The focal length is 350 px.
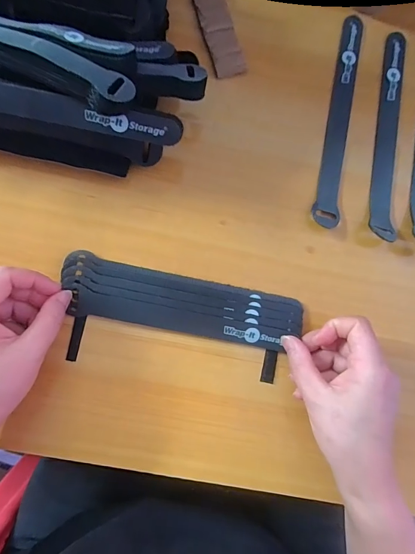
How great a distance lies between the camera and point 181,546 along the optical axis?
244 mm

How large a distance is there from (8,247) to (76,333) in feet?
0.30

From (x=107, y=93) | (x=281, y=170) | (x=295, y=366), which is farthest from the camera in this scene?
(x=281, y=170)

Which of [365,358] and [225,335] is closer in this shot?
[365,358]

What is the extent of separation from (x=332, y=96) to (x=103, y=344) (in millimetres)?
310

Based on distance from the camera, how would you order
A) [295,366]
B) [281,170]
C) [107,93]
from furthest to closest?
[281,170], [295,366], [107,93]

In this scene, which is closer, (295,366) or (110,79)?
(110,79)

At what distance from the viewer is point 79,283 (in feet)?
0.92

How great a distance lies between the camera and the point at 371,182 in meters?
0.32

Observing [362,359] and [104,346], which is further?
[104,346]

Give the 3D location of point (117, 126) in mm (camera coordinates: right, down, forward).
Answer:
(-66, -111, 255)

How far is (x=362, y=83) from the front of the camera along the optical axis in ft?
1.09

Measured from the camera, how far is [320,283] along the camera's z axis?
30.8cm

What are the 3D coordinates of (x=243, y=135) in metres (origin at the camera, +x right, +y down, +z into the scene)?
(0.032, -0.129, 0.315)

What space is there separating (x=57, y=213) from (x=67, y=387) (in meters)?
0.14

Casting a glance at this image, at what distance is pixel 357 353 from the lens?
0.821 ft

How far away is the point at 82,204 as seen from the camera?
0.966ft

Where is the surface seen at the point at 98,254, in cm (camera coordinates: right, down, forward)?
(-9.1, -1.9, 29.0)

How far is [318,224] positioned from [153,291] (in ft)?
0.52

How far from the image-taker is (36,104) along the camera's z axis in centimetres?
24.8

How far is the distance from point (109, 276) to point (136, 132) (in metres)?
0.12

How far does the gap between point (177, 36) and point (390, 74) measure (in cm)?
20.8

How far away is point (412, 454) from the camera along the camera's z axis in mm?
334
